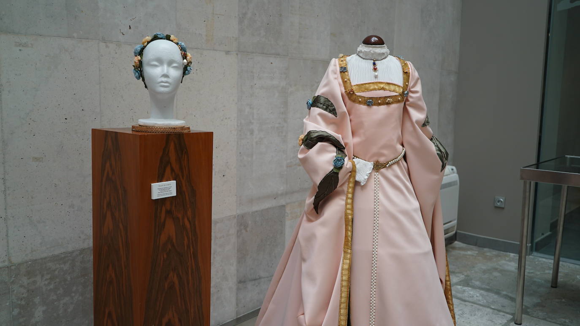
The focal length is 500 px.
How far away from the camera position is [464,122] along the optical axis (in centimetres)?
467

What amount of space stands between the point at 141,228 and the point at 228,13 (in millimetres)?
1374

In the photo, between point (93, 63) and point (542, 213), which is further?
point (542, 213)

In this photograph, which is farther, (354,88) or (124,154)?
(354,88)

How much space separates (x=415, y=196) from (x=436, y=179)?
135 millimetres

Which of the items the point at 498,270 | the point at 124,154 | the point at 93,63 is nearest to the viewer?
the point at 124,154

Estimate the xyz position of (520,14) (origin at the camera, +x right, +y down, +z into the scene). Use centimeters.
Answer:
(195, -125, 425)

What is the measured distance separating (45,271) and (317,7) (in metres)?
2.18

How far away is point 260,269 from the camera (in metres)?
3.05

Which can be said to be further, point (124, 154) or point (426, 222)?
point (426, 222)

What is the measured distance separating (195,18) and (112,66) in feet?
1.73

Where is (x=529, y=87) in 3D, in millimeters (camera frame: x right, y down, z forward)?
(2029, -639, 4258)

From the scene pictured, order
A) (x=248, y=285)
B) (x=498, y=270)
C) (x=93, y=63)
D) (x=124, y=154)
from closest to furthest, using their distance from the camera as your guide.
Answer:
1. (x=124, y=154)
2. (x=93, y=63)
3. (x=248, y=285)
4. (x=498, y=270)

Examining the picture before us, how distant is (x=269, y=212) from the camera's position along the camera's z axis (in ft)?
10.1

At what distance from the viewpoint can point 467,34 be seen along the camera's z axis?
4586 millimetres

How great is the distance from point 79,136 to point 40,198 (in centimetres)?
30

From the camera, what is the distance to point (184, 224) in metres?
1.90

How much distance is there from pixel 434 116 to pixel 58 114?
10.7 ft

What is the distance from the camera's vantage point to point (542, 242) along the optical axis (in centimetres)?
436

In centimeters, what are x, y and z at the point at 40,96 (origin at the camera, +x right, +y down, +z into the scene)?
(-98, -26, 197)

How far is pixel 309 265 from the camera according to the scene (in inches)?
81.0

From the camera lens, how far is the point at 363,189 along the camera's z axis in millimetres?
2137

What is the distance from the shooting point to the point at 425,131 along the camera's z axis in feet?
7.56
